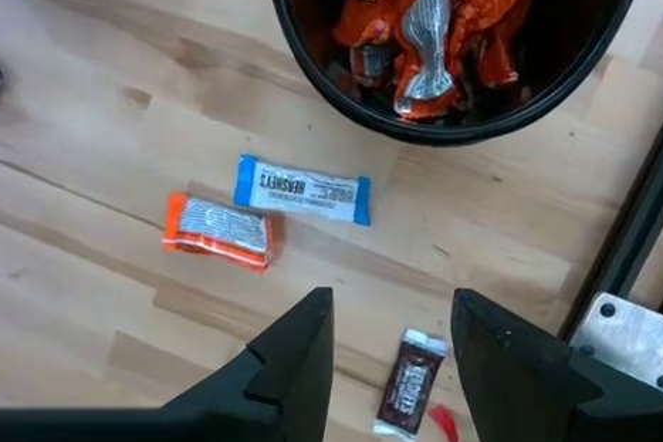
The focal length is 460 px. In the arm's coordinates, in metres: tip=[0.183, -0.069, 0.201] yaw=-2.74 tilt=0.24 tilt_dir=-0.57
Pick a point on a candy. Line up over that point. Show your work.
Candy: at (276, 188)
Going straight down, the gripper lands at: (419, 214)
Gap right in the image ~ -0.093 m
Gap up in the image ~ 0.018 m
Image right, in the arm's axes = (cos(yaw), sin(yaw)) = (cos(-2.74), sin(-2.74)) = (-0.920, -0.391)
Image up, in the arm's axes = (-sin(yaw), cos(yaw)) = (0.391, -0.920)
Move = gap right * image right + gap up * image up = -0.093 * (-0.920, -0.391) + 0.018 * (0.391, -0.920) = (0.093, 0.020) m
Goal = tip + move = (0.183, -0.069) + (0.093, 0.020) = (0.276, -0.049) m
Distance to move = sqrt(0.093**2 + 0.020**2) = 0.095 m
Lined up before moving (within 0.02 m)? 0.095 >= 0.02, so no
